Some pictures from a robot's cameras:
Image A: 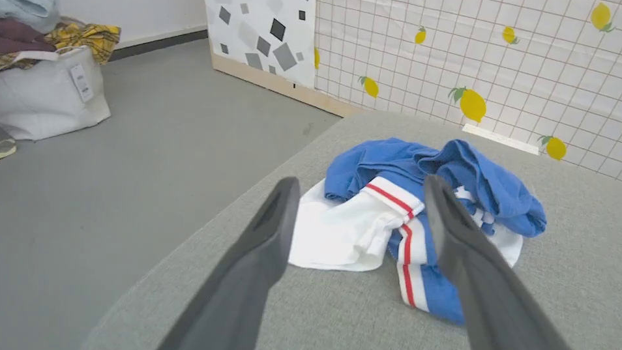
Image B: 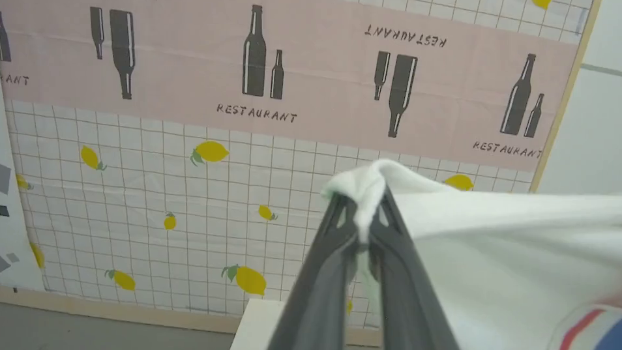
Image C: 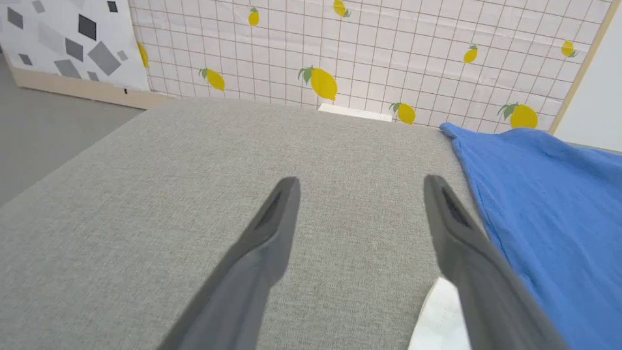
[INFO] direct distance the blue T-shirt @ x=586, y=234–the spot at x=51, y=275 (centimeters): 40.8
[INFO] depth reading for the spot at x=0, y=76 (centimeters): 128.4
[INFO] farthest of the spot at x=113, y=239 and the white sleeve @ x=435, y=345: spot at x=113, y=239
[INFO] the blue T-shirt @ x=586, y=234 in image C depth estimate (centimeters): 24.5
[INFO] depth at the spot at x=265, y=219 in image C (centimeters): 9.2
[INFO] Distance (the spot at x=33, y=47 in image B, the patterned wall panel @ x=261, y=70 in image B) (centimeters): 47.0
